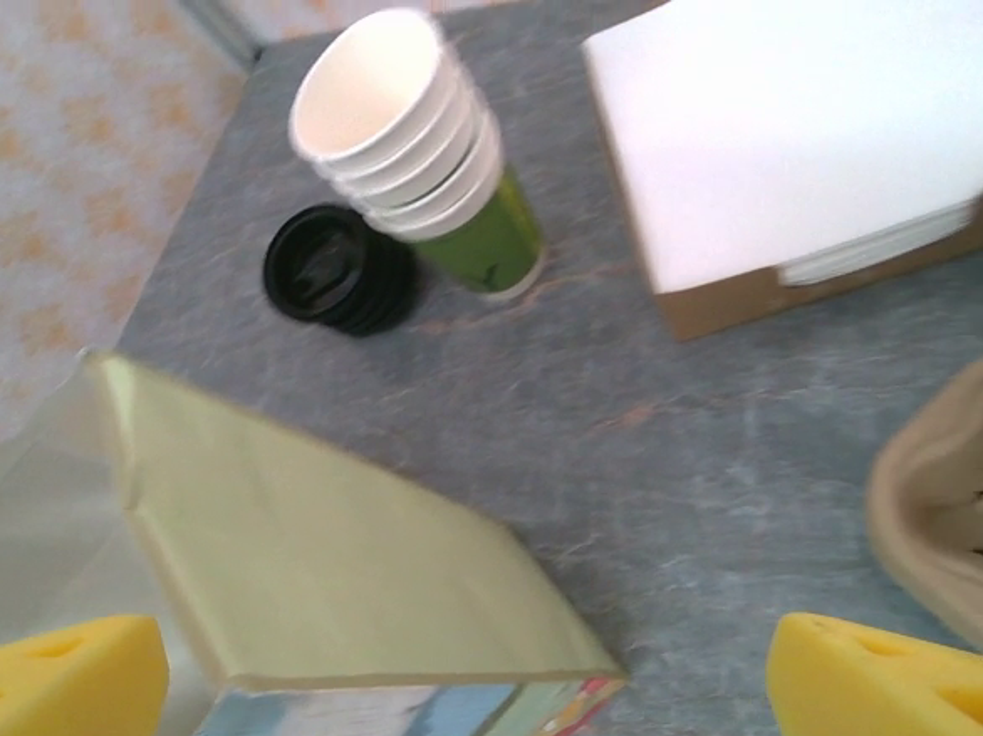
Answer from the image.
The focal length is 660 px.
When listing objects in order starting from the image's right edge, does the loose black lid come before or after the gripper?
after
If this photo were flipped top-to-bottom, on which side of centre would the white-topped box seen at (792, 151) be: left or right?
right
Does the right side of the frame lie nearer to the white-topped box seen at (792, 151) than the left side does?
yes
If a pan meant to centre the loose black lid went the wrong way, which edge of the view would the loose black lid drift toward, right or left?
left
